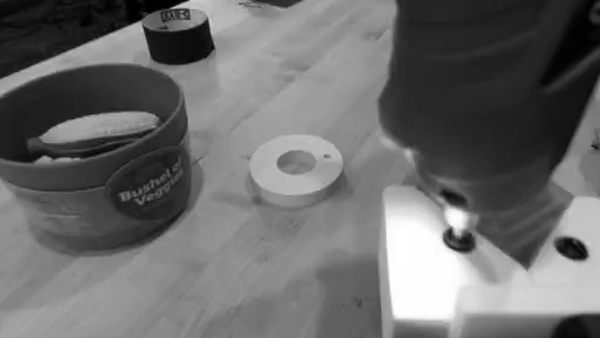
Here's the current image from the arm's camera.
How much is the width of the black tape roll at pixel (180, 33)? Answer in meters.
0.085
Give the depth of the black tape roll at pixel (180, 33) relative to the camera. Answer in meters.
0.563
